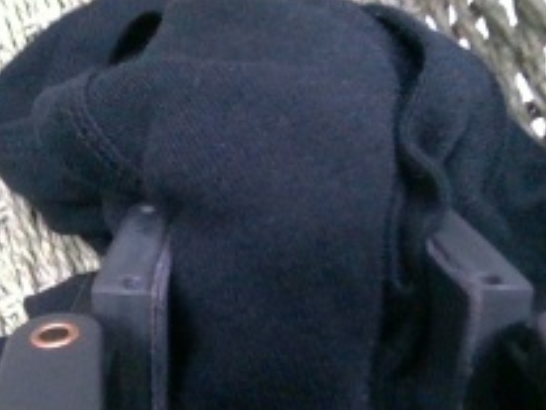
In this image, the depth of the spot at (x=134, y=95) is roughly 8.9 cm.
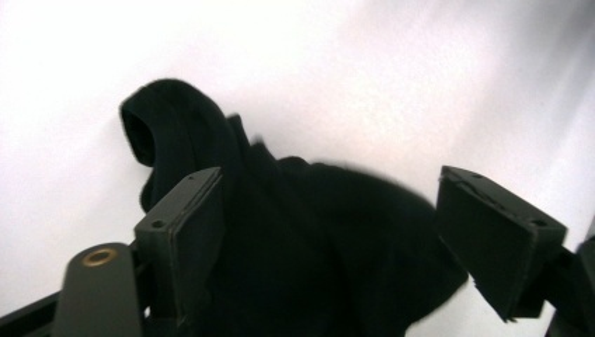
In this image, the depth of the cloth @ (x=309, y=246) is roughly 18.1 cm.
